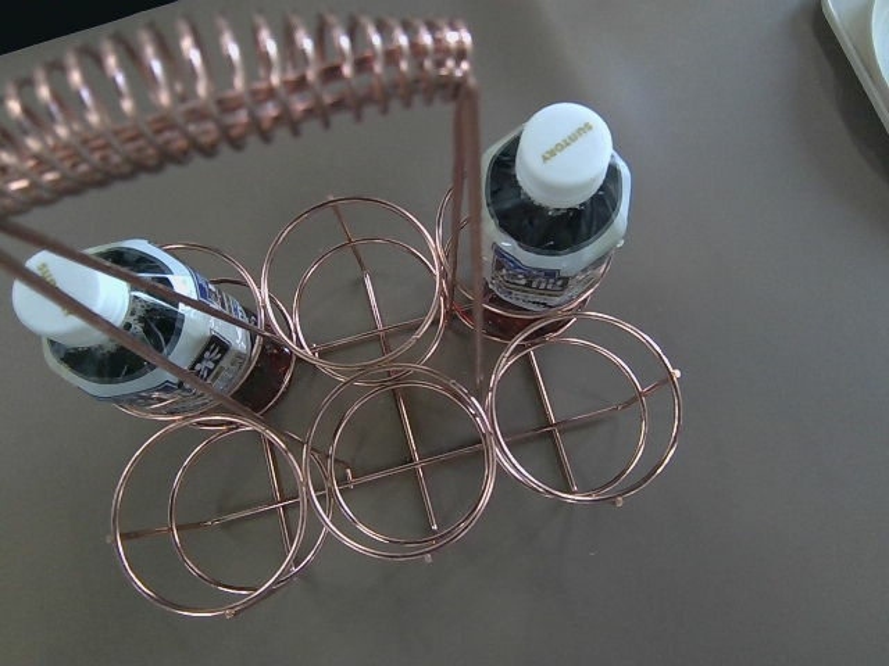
is the cap at [566, 146] over 10 millimeters wide
Answer yes or no.
Answer:
yes
What's the distance to the cap at [566, 146] from the camera position, in millimeters?
Answer:
214
